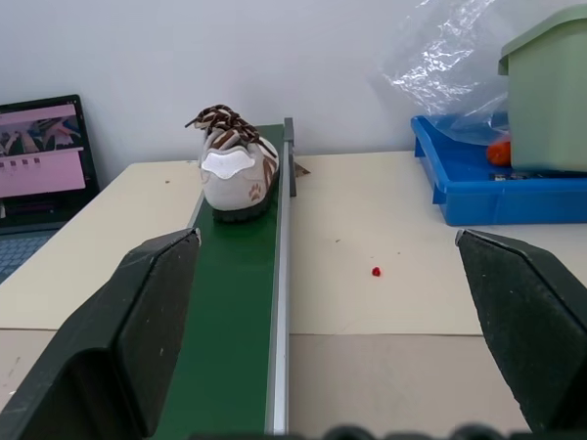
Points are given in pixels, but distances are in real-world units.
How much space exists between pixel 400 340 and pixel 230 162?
0.21 m

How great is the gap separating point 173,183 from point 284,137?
0.642ft

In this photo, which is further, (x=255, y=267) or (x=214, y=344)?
(x=255, y=267)

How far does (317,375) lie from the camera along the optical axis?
11.52 inches

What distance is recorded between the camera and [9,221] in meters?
0.72

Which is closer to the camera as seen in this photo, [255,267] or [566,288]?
[566,288]

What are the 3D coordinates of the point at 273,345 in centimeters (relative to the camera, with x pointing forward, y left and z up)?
(23.6, 1.2, -7.7)

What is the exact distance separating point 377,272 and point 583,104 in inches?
10.45

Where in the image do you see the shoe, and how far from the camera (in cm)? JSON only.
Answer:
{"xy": [234, 168], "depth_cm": 34.4}

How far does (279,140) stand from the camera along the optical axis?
557 mm

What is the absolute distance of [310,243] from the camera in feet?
1.47

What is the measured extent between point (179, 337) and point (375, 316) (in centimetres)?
27.8

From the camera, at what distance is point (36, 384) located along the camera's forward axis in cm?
5.7

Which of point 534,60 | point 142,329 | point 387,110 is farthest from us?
point 387,110

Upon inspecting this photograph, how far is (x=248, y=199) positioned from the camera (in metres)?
0.36

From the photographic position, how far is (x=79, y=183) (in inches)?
27.49

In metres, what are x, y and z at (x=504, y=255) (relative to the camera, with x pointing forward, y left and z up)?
(0.082, -0.045, -0.008)

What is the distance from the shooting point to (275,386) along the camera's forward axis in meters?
0.21
